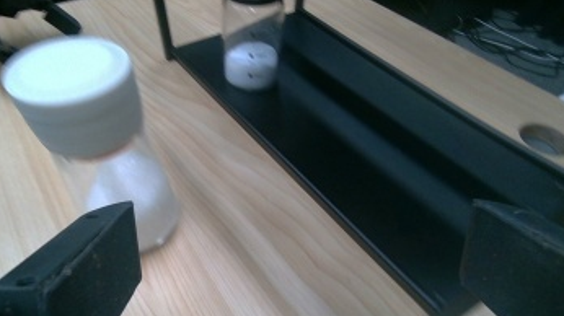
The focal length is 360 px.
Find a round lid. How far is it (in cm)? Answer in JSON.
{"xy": [67, 77], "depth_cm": 15.9}
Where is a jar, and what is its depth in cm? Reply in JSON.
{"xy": [251, 10], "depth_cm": 30.8}
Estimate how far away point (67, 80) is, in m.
0.158
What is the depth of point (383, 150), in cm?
32.1
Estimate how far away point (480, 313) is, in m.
0.233
